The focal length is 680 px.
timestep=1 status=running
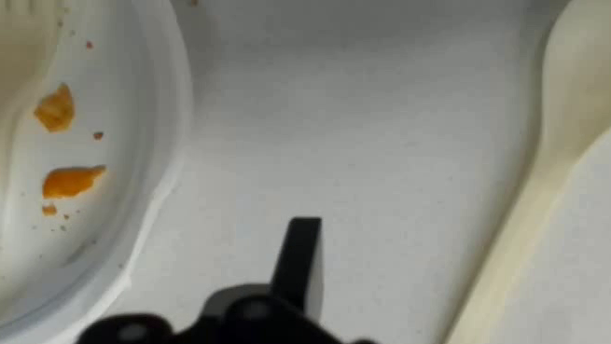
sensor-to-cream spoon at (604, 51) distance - 7.9 inches
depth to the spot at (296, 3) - 7.9 inches
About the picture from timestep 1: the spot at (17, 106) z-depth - 8.0 inches
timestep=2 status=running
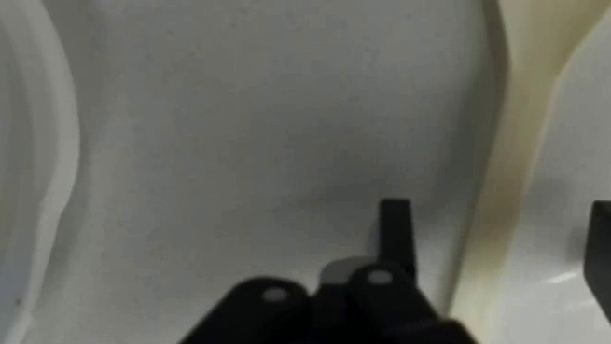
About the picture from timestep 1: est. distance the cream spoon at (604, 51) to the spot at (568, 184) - 1.6 inches
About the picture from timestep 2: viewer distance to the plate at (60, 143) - 6.3 inches
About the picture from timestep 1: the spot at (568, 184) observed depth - 8.1 inches
